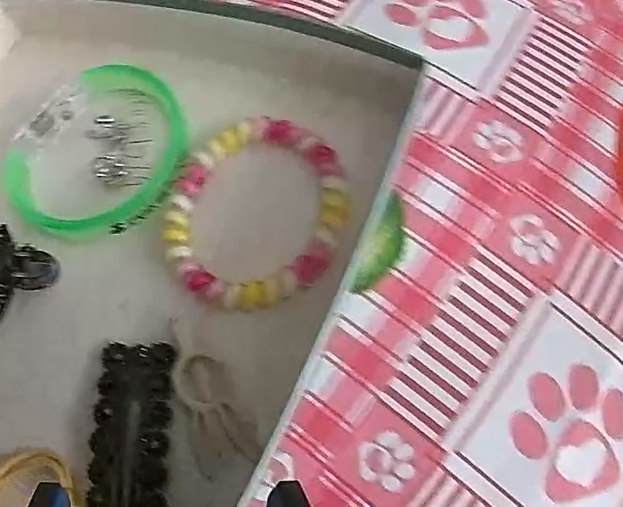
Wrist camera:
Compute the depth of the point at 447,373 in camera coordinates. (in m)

0.177m

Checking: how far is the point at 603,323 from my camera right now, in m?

0.177m

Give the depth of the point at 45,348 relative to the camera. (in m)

0.185m

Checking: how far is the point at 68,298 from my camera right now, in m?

0.191m

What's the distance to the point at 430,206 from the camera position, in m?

0.198m

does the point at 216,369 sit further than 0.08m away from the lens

yes

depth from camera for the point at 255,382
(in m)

0.176m

